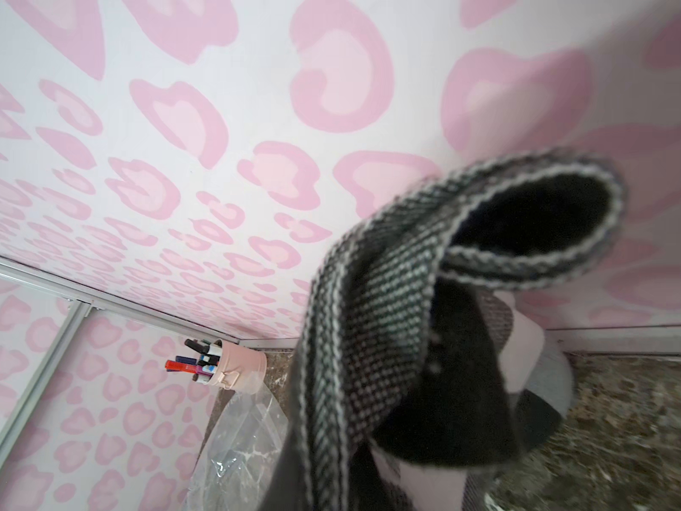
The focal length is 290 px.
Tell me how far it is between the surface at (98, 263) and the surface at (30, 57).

~43.6 centimetres

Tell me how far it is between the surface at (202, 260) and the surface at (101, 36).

~27.0 centimetres

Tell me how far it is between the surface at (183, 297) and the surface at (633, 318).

~65.4 centimetres

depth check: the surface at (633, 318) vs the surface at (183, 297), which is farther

the surface at (183, 297)

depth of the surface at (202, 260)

~37.8 centimetres

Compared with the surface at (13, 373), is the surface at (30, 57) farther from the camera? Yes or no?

no

